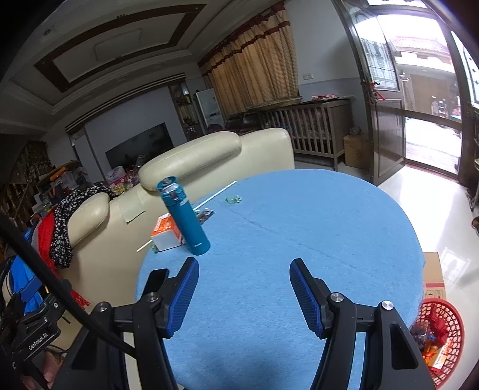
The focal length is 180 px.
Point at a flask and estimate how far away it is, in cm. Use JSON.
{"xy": [185, 217], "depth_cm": 46.6}
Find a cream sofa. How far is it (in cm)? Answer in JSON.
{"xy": [209, 150], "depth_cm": 81.5}
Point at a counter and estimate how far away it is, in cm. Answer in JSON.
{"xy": [314, 228], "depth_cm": 48.3}
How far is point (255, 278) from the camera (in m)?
0.403
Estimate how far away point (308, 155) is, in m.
2.320
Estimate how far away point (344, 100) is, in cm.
175.5
